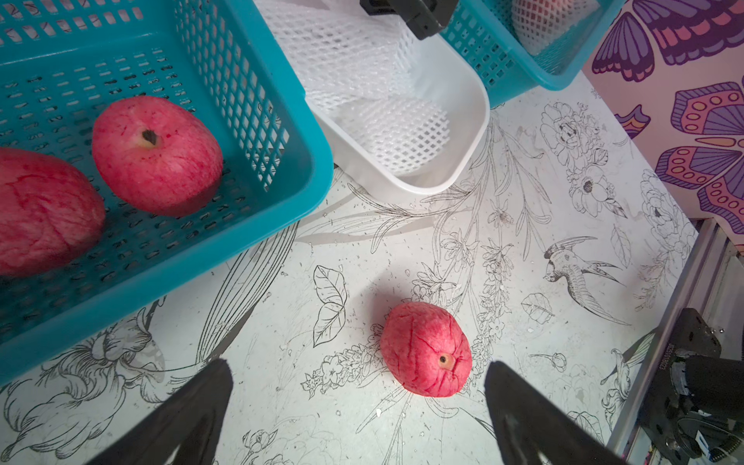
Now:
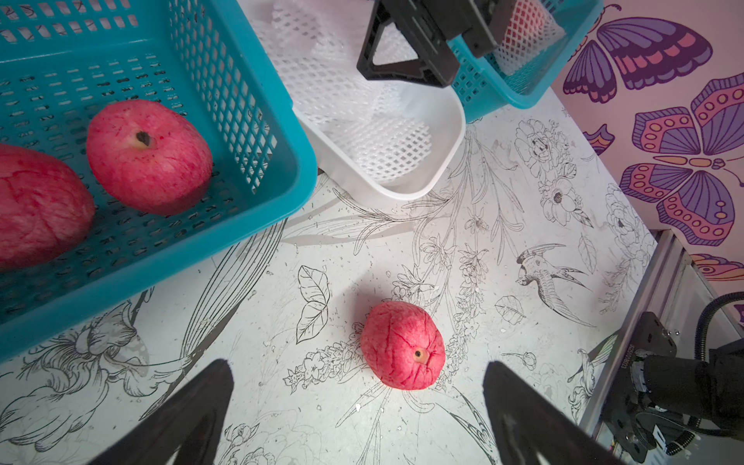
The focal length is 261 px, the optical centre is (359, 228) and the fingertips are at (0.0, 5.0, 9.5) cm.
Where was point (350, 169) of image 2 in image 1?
[366, 162]
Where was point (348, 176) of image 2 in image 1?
[364, 169]
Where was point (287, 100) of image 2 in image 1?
[299, 89]
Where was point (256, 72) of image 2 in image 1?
[265, 60]
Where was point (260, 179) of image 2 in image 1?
[273, 176]
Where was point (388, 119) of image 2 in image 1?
[405, 101]
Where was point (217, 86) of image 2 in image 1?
[225, 79]
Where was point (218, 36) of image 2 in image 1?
[224, 24]
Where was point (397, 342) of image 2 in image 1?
[421, 347]
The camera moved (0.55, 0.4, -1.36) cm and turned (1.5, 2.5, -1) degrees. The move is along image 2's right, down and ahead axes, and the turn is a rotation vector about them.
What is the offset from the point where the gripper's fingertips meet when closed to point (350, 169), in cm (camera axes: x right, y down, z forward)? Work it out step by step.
In image 1: (366, 162)
Lens distortion: small
Without the rotation = (366, 162) rotated by (-1.5, -2.5, 1) degrees = (356, 169)
Disparity in x = 356 - 350 = 6 px, too small to triangulate
Depth: about 23.0 cm
Right of the camera: about -0.8 cm
Down from the camera: about -4.8 cm
Offset = (right, down, depth) - fingertips = (-0.8, -4.8, 23.0) - (0.0, 5.0, 9.5) = (-0.8, -9.8, 13.5) cm
Between the fingers? no
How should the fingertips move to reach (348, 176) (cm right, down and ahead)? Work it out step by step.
In image 1: (364, 169)
Lens distortion: small
Without the rotation = (364, 169) rotated by (-1.5, -2.5, 1) degrees = (354, 176)
Disparity in x = 354 - 348 = 6 px, too small to triangulate
Depth: about 24.6 cm
Right of the camera: about -1.1 cm
Down from the camera: about -4.6 cm
Offset = (right, down, depth) - fingertips = (-1.1, -4.6, 24.6) - (0.0, 5.0, 9.5) = (-1.1, -9.6, 15.1) cm
Between the fingers? no
